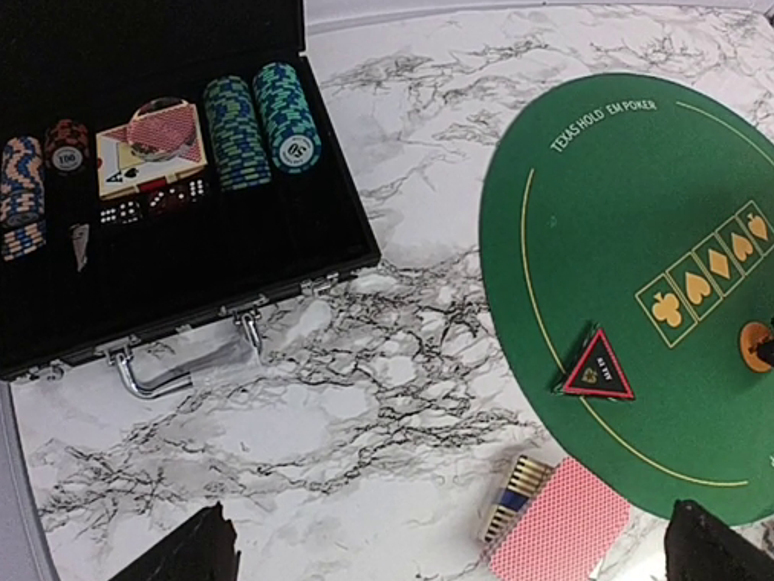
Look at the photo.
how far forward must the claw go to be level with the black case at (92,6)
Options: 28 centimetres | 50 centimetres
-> 28 centimetres
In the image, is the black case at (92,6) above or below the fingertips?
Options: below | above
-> above
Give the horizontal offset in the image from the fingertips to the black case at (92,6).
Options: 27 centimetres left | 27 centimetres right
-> 27 centimetres left
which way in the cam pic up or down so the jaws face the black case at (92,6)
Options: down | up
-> up
